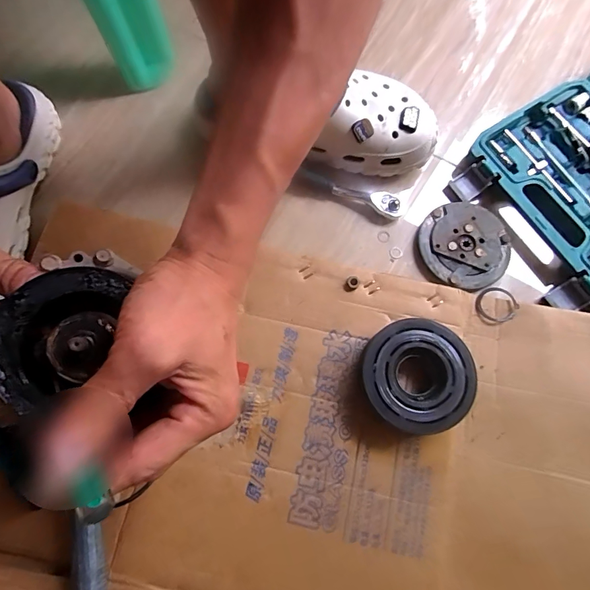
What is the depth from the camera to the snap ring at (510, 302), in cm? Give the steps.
Opposite edges: (474, 305), (519, 305)
True size parallel to the image plane ≈ 4.8 cm
Size in pixels = 519 − 474 = 45 px
Focal length ≈ 390 px
Depth = focal length × true size / size in pixels = 390 × 4.8 / 45 = 41.6 cm
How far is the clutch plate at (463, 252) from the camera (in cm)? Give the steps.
Opposite edges: (416, 247), (511, 247)
True size parallel to the image plane ≈ 10.7 cm
Size in pixels = 511 − 416 = 95 px
Depth = focal length × true size / size in pixels = 390 × 10.7 / 95 = 43.9 cm
